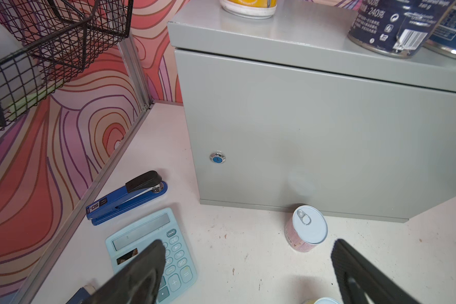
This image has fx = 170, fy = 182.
Question: Tell me whether the blue stapler seen at (146, 187) sits left of the fingers. (yes/no)
Answer: Yes.

Question: Checking alignment with the calculator seen at (127, 243): does the arm go left or right?
Answer: Left.

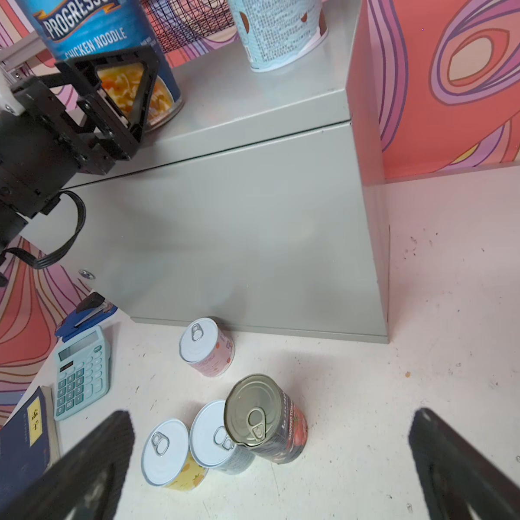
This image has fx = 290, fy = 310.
Question: Tell me whether the pink can seen at (205, 345) sits left of the fingers. (yes/no)
Answer: Yes.

